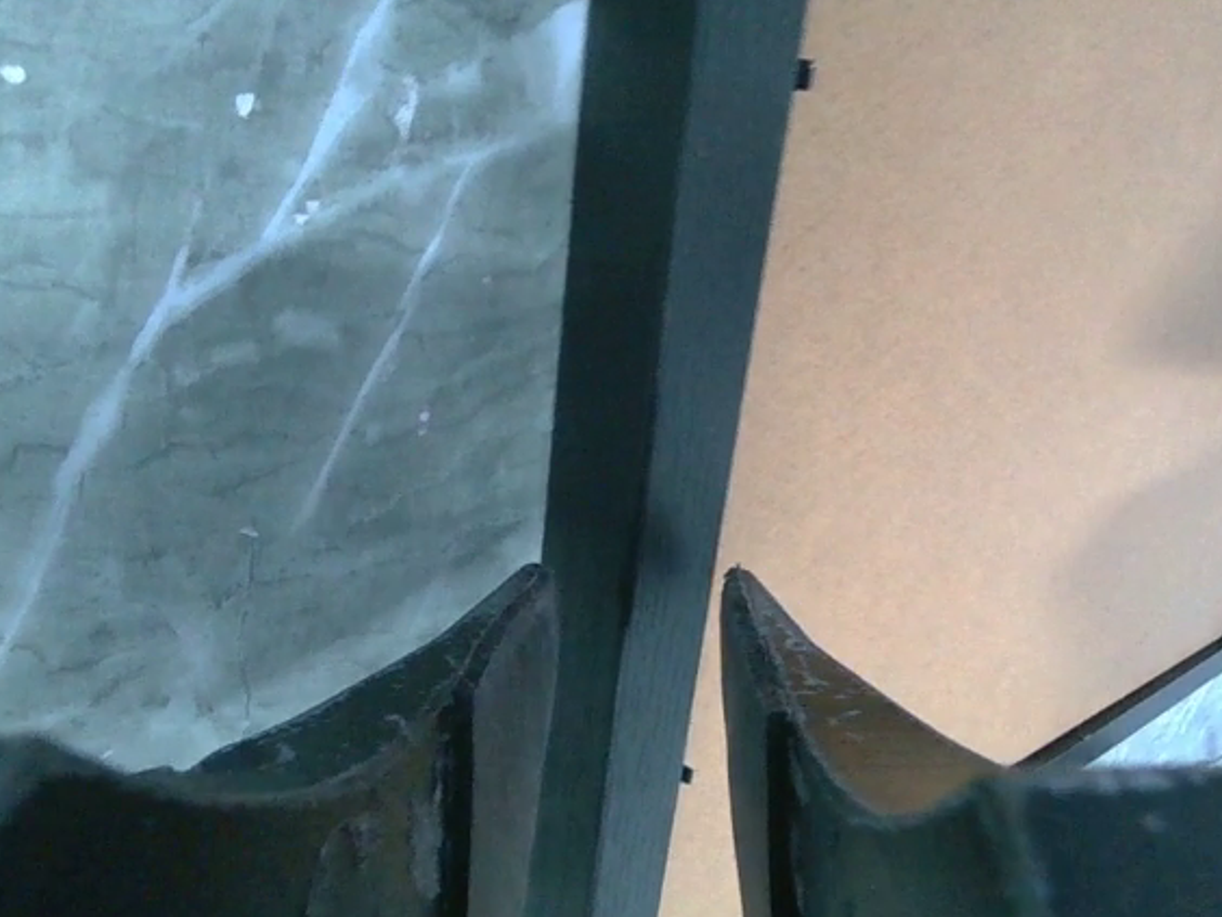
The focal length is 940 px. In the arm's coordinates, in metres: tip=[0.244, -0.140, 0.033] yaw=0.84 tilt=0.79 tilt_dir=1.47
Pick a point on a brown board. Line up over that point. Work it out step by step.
Brown board: at (1112, 128)
Going straight down, the gripper lands at: (594, 552)
Offset right in the picture: about 0.155 m
Offset up in the picture: about 0.059 m
Picture right, in the arm's axes = (cos(yaw), sin(yaw)) = (cos(0.84), sin(0.84)) = (0.667, 0.745)
Picture up, in the arm's axes = (-sin(yaw), cos(yaw)) = (-0.745, 0.667)
Move = offset right * picture right + offset up * picture up = 0.155 * (0.667, 0.745) + 0.059 * (-0.745, 0.667) = (0.059, 0.155) m
Goal = tip + move = (0.244, -0.140) + (0.059, 0.155) = (0.303, 0.015) m
Distance to move = sqrt(0.059^2 + 0.155^2) = 0.166 m
Lined up to begin with (within 0.02 m)? 0.166 >= 0.02, so no
